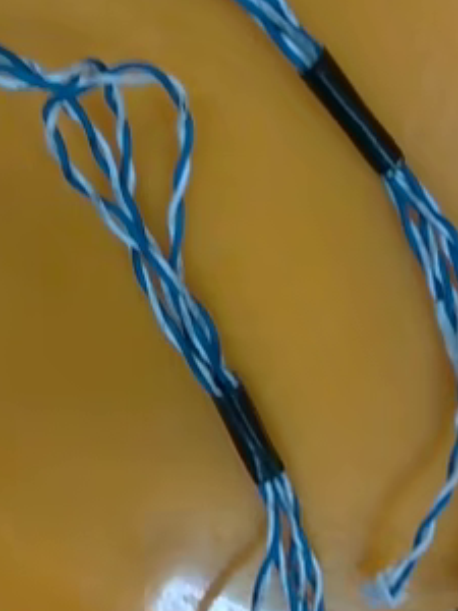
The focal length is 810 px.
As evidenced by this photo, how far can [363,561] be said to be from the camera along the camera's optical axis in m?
0.152

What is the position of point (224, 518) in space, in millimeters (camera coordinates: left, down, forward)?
(1, 38, 148)

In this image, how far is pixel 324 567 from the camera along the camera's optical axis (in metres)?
0.152

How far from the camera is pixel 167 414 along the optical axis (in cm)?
13.9

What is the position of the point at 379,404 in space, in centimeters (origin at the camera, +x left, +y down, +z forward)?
(-2.6, 1.7, 13.9)

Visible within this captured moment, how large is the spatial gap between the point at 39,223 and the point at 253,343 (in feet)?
0.130

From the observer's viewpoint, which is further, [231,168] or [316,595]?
[316,595]

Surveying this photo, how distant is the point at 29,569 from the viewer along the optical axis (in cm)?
15.2

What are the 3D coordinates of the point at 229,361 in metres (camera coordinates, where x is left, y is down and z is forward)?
(0.000, 0.009, 0.135)

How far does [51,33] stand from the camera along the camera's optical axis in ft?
0.371

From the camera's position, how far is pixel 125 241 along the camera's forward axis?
0.410 ft

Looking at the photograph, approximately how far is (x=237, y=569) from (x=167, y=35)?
0.096 m

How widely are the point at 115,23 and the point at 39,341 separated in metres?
0.053

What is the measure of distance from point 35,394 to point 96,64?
0.185 feet

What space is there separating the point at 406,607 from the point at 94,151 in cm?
10.3

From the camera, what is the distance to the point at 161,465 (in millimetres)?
143

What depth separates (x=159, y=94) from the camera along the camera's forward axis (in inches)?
4.60

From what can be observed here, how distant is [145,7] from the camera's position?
0.112 meters

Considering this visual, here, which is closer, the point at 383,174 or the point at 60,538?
the point at 383,174

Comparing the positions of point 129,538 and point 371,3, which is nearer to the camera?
point 371,3

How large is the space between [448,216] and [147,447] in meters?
0.064
